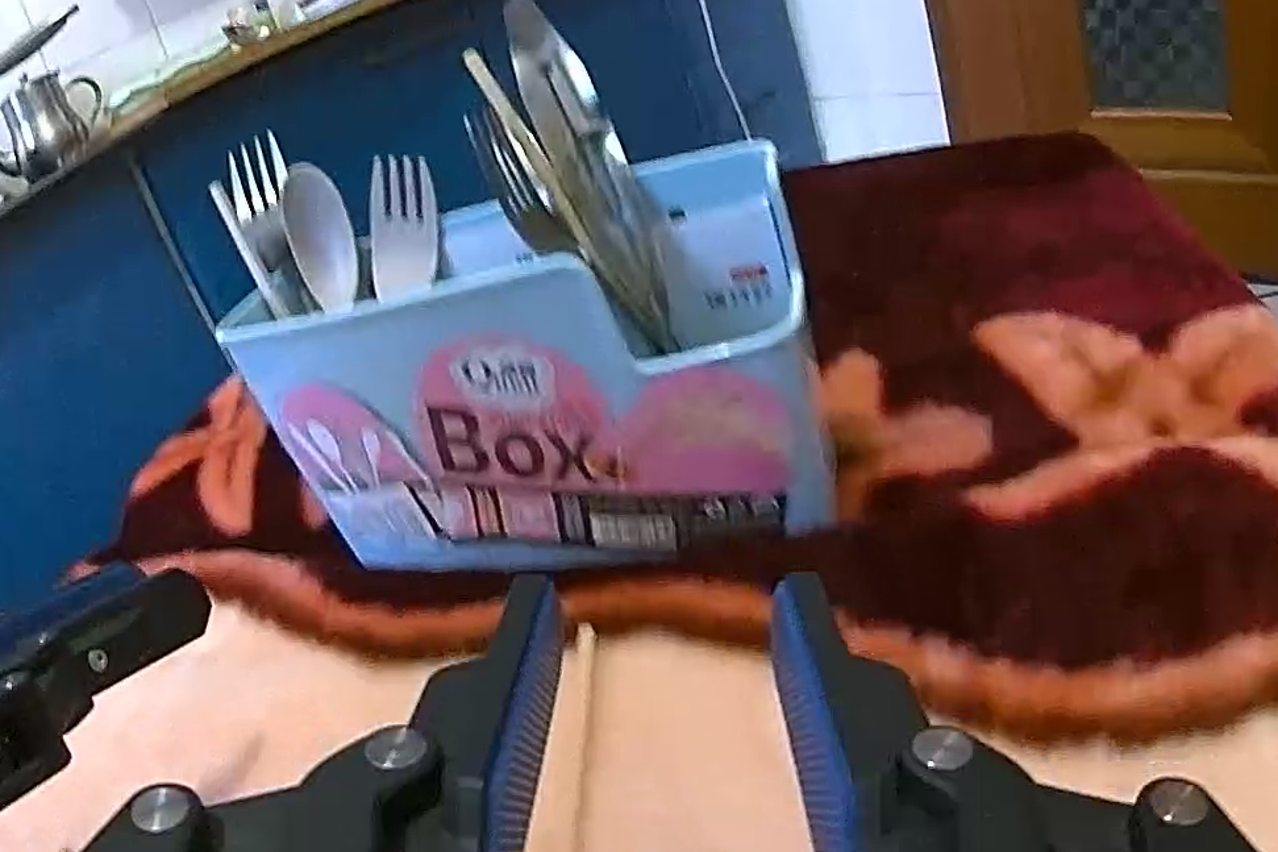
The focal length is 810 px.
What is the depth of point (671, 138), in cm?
126.8
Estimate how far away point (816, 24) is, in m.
1.481
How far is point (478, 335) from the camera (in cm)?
21.9
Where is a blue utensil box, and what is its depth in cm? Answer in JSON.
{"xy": [478, 420], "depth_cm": 23.7}
